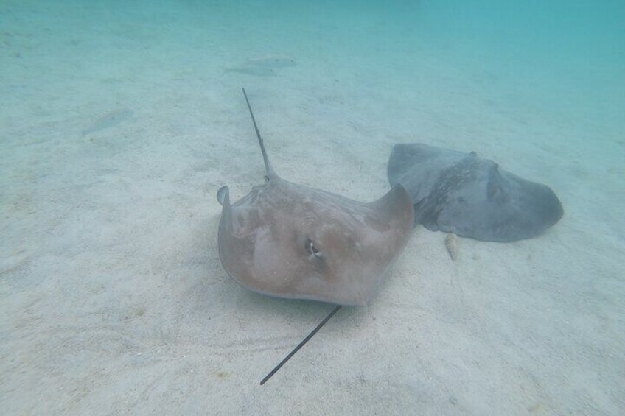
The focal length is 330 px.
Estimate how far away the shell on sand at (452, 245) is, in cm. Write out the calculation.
Opposite edges: (450, 233), (453, 261)
Physical size ≈ 36.0 cm
Size in pixels = √((453 - 450)² + (261 - 233)²) = 28 px
Distance = focal length × physical size / size in pixels = 330 × 36.0 / 28 = 424.3 cm
